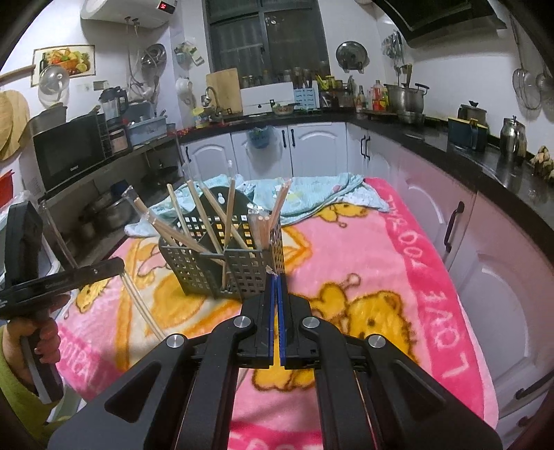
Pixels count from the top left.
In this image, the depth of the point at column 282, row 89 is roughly 165.0cm.
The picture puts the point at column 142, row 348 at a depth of 24.3cm.
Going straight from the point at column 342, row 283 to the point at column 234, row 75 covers 202.1cm.
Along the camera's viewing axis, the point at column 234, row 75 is 158.9cm out.
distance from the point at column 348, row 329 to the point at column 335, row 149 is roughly 136.6cm
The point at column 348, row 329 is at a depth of 25.0cm.
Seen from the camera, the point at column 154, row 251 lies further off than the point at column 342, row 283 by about 14.6cm.
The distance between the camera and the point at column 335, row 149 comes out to 138.7cm.
